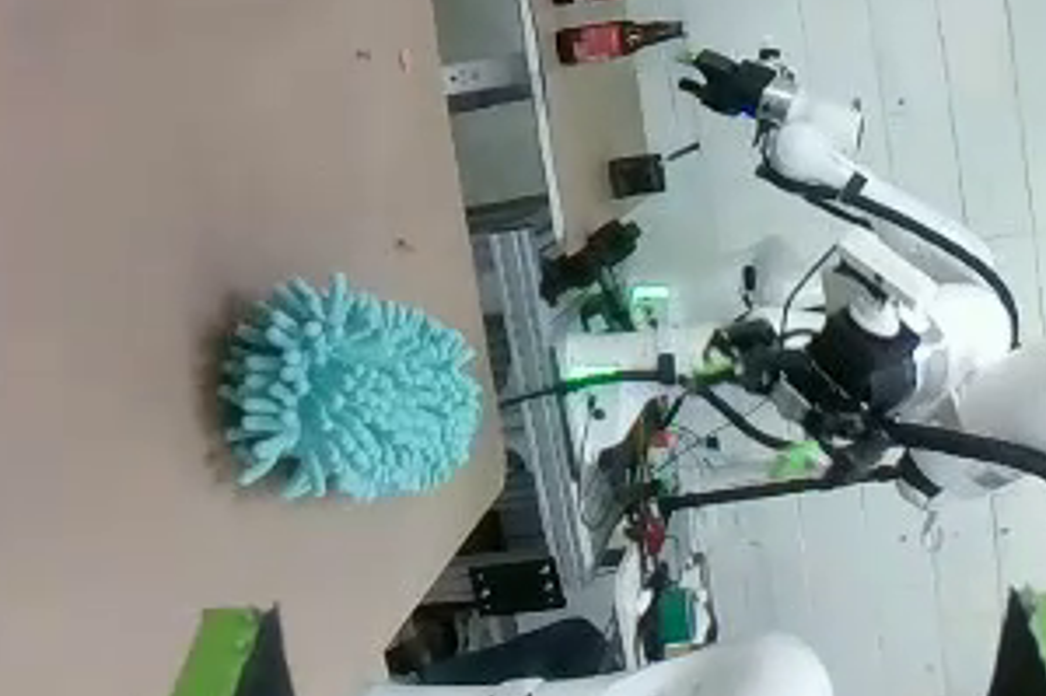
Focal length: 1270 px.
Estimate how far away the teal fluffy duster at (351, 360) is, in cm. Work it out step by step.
Real span ≈ 10.4 cm
Edges: (351, 288), (351, 494)
Apparent span = 494 - 288 = 206 px
Depth = focal length · real span / apparent span = 1270 · 10.4 / 206 = 64.1 cm
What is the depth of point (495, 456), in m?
1.044
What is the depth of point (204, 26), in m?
0.610
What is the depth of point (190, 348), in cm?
55.7
